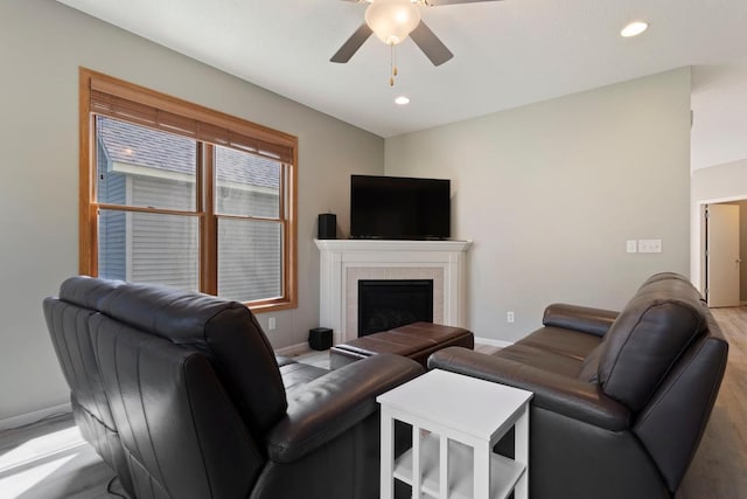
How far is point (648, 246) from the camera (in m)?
3.198
